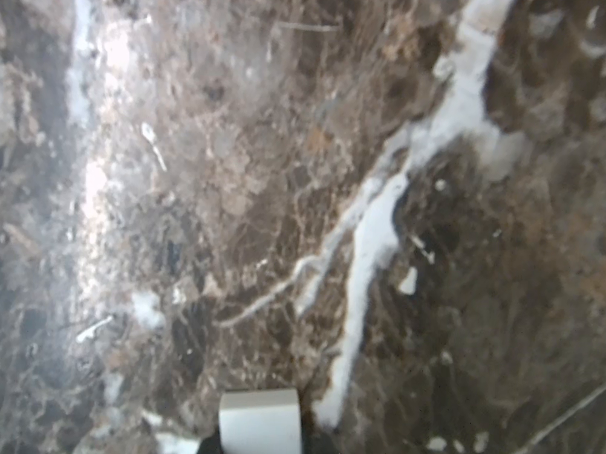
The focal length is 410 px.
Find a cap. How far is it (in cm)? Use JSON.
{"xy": [260, 434], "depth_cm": 9.1}
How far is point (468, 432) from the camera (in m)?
0.10
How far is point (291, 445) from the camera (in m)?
0.09
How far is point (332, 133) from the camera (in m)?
0.09
